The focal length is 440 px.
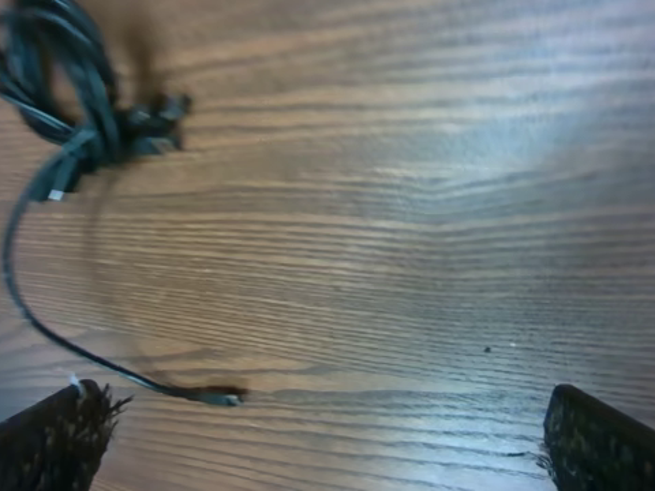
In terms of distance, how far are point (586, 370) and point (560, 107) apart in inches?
3.90

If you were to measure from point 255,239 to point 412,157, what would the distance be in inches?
3.57

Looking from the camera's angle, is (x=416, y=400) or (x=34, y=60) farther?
(x=34, y=60)

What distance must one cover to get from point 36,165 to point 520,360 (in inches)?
12.47

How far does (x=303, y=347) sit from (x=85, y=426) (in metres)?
0.146

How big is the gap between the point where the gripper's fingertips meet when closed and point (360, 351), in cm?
11.8

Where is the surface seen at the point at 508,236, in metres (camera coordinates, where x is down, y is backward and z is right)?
(-0.003, -0.171, 0.070)

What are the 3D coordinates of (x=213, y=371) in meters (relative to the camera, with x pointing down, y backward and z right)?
(0.074, -0.259, -0.066)

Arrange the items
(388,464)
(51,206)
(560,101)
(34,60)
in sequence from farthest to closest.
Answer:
(51,206), (34,60), (388,464), (560,101)

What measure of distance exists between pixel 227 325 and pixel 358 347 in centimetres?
7.9

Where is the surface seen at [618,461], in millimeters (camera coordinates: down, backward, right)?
(36, -73, 49)

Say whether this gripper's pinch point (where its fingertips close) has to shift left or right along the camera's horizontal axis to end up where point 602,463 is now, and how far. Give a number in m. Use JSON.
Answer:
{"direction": "right", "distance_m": 0.048}

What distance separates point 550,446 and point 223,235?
182 mm

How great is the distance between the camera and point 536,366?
17.5 centimetres

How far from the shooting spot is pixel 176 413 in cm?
28.2

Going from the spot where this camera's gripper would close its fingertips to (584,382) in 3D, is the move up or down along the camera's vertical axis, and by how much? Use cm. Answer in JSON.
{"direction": "down", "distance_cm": 1.8}

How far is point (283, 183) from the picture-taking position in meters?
0.213

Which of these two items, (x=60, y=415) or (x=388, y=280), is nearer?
(x=60, y=415)

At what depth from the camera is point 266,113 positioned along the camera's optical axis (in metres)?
0.209

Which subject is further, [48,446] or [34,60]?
[34,60]

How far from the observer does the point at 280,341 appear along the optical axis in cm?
23.2

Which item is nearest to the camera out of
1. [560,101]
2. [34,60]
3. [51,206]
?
[560,101]

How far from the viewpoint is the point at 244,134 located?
21.7cm

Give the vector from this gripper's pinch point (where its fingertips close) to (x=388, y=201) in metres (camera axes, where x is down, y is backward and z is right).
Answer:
(-0.053, -0.096, 0.025)

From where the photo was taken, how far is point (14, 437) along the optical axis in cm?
6.7

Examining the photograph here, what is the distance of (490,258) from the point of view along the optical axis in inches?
6.91

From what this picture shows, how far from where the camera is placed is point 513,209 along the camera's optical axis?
16.8 cm
